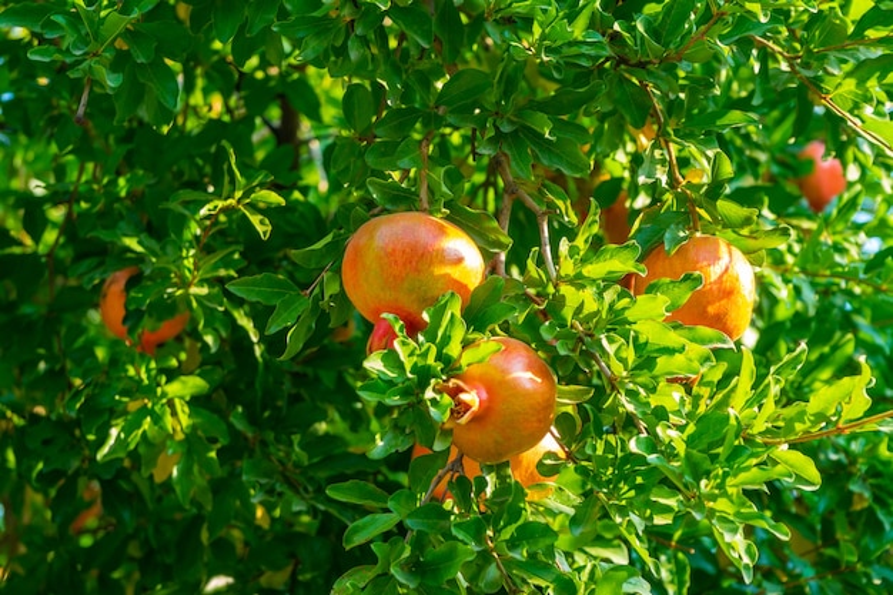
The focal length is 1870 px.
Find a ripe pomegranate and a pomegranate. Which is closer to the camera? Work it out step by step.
Ripe pomegranate: pixel (515, 463), depth ≈ 116.8 cm
Pomegranate: pixel (502, 403), depth ≈ 105.2 cm
Depths: 105.2 < 116.8
Answer: pomegranate
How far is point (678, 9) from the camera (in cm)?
118.1
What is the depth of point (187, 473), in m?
1.388
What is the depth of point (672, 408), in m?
1.107
